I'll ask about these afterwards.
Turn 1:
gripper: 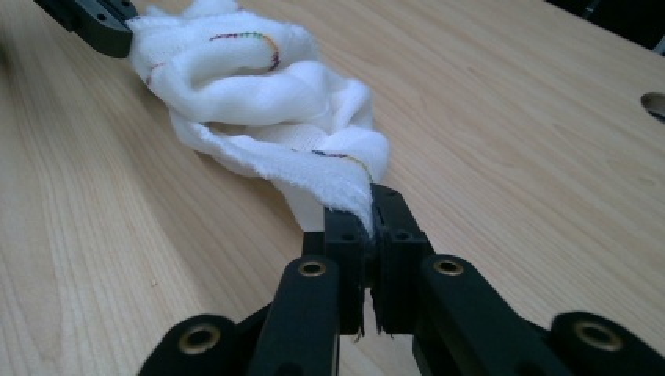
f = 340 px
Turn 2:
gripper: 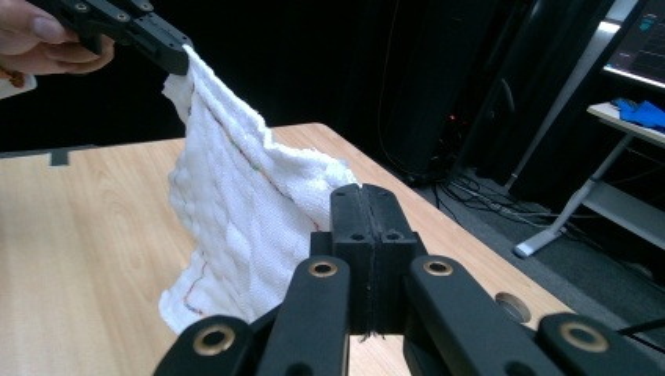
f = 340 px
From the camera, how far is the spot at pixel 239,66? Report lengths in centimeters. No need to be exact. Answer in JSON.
{"value_cm": 118}

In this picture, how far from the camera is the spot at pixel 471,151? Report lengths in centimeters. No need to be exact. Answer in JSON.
{"value_cm": 199}

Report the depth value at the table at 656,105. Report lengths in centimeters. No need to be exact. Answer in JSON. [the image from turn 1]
{"value_cm": 27}

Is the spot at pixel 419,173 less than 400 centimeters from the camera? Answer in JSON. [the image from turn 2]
{"value": true}

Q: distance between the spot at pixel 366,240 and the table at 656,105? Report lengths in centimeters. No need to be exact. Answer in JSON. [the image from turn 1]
{"value_cm": 32}

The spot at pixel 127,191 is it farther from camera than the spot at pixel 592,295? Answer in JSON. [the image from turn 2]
{"value": false}

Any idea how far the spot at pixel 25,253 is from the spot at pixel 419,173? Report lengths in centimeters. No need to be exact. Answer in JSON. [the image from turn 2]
{"value_cm": 171}

